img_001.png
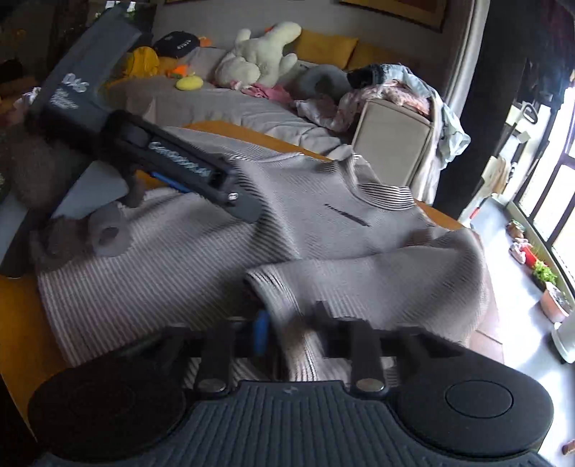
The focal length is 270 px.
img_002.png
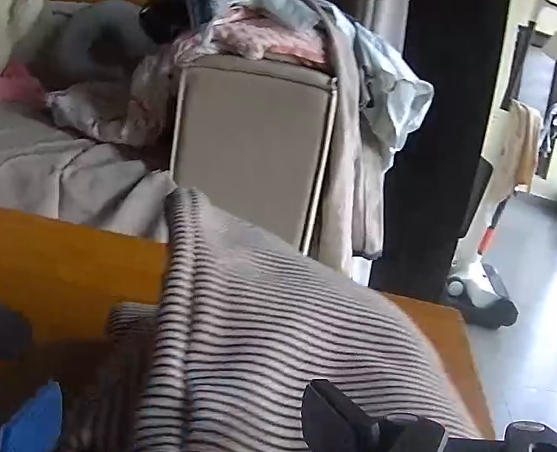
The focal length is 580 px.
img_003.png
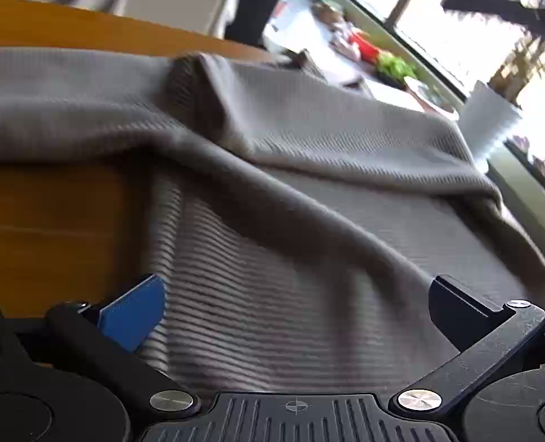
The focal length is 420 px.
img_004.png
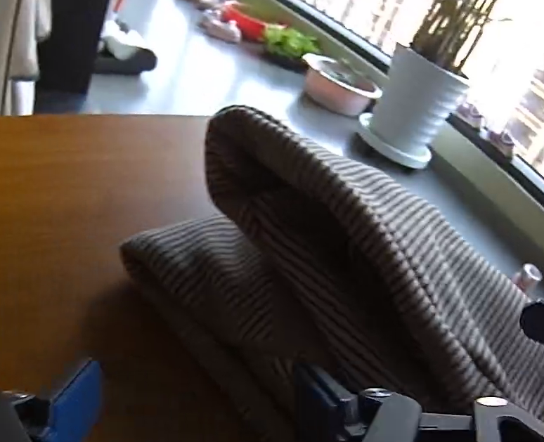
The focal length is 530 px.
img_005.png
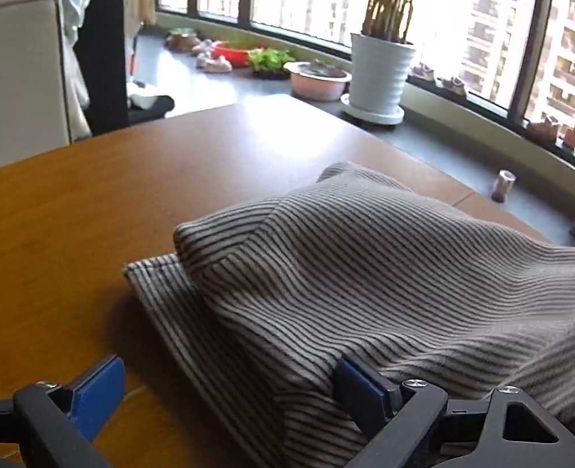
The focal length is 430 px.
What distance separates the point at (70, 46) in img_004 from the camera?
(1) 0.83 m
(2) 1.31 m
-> 2
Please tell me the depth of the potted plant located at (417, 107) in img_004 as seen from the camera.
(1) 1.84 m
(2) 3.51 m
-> 1
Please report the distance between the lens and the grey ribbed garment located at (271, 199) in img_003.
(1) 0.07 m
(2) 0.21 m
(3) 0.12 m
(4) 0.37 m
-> 2
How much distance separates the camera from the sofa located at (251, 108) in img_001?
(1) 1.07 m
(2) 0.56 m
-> 1
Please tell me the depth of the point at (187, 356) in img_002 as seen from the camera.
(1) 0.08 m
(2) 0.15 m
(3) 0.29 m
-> 2
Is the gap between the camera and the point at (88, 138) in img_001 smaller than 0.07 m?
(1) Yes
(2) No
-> 2
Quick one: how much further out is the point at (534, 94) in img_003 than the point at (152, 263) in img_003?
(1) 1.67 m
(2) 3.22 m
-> 1
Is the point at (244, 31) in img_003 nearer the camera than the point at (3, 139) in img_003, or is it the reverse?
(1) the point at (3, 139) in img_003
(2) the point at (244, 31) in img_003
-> 1
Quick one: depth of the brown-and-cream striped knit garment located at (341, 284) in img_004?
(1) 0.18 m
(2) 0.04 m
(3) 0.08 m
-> 1
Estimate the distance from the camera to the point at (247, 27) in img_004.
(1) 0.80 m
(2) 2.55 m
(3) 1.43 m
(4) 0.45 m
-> 2
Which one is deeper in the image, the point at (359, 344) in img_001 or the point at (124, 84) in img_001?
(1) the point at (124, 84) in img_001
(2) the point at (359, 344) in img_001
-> 1
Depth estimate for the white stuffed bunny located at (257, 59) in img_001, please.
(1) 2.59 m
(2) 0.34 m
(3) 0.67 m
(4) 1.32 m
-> 4
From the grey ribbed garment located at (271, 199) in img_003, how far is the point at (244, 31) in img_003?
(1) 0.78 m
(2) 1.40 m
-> 2
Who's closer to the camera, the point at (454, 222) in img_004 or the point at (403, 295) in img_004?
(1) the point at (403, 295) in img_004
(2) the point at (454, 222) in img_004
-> 1
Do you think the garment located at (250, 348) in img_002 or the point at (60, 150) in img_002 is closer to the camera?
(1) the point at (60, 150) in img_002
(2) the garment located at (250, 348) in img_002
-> 2
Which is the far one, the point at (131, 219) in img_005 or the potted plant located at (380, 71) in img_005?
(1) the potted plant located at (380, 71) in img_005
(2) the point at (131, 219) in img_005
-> 1
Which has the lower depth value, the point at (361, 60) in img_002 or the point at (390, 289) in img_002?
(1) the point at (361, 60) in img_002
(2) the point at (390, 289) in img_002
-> 1
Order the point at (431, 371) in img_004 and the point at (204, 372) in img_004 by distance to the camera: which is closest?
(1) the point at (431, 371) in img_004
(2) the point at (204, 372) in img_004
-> 1
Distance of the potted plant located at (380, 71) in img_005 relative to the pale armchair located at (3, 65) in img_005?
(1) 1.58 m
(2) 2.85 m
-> 1
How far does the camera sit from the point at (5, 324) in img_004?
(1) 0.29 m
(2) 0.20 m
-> 2
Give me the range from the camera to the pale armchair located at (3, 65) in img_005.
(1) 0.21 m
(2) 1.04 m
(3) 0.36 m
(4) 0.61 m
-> 4
